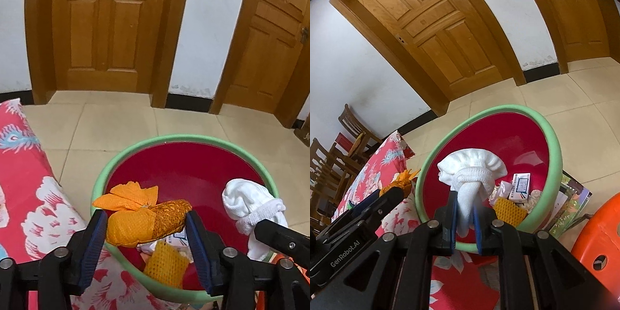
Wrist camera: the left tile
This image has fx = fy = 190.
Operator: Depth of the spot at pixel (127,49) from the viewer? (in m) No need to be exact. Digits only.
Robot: 1.3
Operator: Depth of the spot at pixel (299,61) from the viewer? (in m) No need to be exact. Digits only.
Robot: 1.3
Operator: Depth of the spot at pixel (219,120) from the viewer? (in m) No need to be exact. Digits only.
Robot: 1.4
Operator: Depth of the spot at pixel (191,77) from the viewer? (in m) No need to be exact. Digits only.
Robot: 1.3
